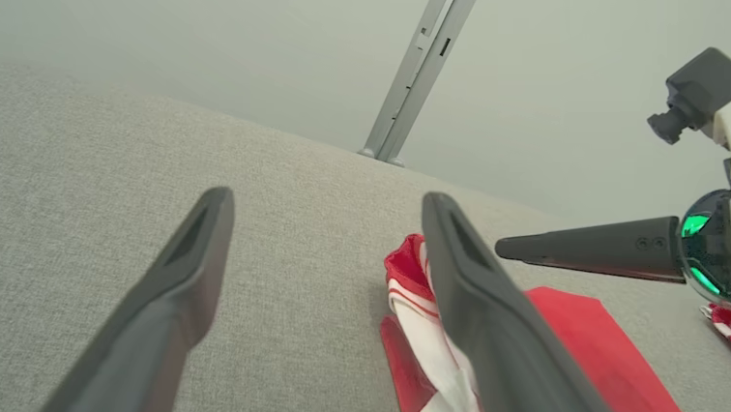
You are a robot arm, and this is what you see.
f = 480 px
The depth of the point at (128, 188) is 32.9 cm.
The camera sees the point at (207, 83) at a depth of 85.4 cm.
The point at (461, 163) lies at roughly 104.0 cm from the camera.
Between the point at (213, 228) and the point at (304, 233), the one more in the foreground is the point at (213, 228).
